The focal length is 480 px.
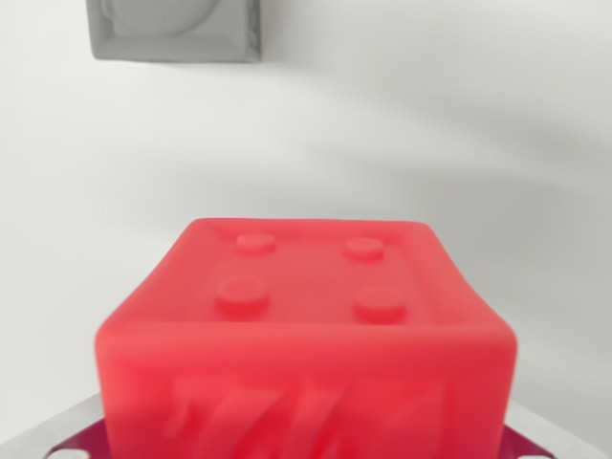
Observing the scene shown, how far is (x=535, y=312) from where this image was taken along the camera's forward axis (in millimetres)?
254

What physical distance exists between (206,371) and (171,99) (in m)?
0.183

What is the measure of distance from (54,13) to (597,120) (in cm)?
24.8

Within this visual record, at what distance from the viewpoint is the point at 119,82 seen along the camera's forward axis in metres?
0.221

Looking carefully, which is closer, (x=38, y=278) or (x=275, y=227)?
(x=275, y=227)

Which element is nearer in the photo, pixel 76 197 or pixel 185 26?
pixel 185 26

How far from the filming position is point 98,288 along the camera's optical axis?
25.0 centimetres

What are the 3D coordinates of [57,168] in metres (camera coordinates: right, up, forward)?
(-0.122, 0.030, 0.232)

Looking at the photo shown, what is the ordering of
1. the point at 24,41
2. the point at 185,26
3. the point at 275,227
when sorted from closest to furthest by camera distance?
1. the point at 275,227
2. the point at 185,26
3. the point at 24,41

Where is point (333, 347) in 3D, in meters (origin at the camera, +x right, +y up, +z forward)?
(0.003, -0.016, 0.065)

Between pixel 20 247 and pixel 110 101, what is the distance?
0.088 meters

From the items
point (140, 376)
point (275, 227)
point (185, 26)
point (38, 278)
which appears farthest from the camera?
point (38, 278)

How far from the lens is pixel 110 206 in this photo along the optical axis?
9.36 inches

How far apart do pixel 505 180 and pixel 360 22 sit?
0.100m

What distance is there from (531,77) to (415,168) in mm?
64

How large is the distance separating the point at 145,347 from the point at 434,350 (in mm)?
39

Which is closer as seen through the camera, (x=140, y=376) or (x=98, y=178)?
(x=140, y=376)

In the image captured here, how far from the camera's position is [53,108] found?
22.4 cm

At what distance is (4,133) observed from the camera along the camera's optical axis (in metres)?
0.228

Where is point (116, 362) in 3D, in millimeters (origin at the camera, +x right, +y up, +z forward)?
(-26, -18, 65)

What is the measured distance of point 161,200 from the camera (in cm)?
23.7

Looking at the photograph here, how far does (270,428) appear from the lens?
69 millimetres

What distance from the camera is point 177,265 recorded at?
8.3 centimetres
